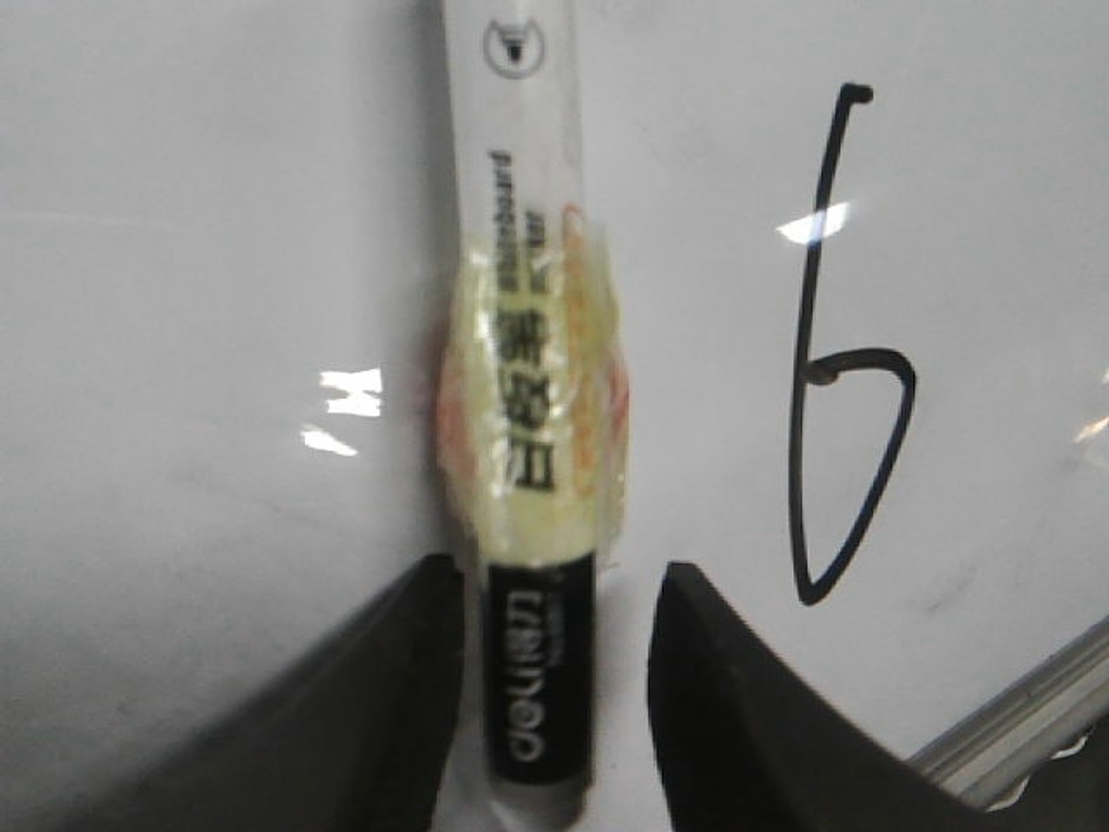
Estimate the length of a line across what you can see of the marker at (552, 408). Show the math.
Physical size ≈ 2.4 cm
Endpoints: (439, 408), (626, 408)
Size in pixels = 626 - 439 = 187 px
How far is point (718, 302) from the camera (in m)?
0.13
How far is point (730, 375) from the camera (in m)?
0.14
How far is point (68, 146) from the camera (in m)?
0.09
